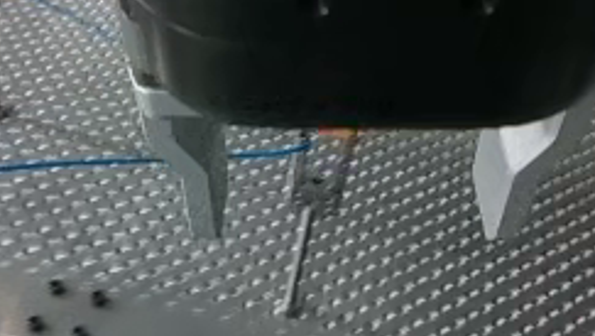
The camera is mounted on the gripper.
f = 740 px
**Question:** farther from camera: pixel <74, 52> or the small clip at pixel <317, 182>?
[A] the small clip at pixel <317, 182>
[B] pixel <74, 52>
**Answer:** [B]

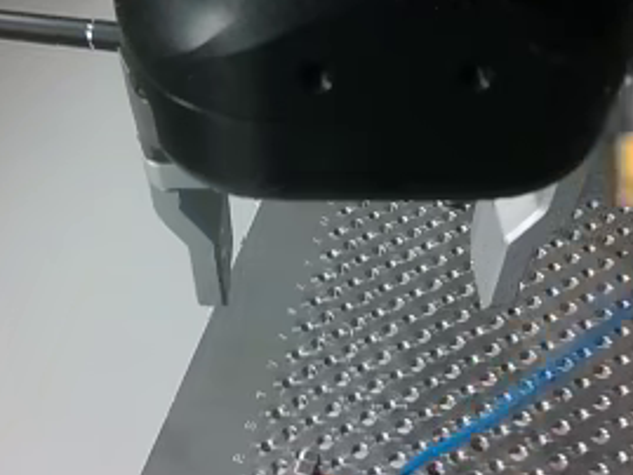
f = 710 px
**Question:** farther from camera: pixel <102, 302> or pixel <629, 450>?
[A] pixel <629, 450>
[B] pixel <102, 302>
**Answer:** [B]

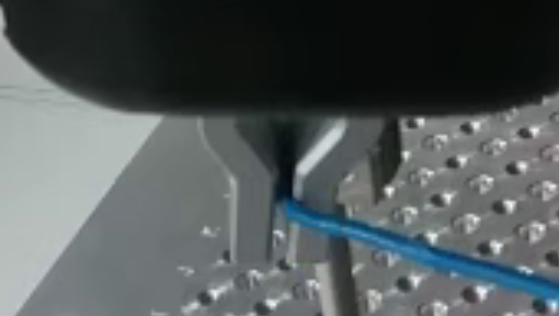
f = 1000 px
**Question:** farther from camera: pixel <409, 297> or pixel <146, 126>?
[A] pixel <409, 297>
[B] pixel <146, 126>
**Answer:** [B]

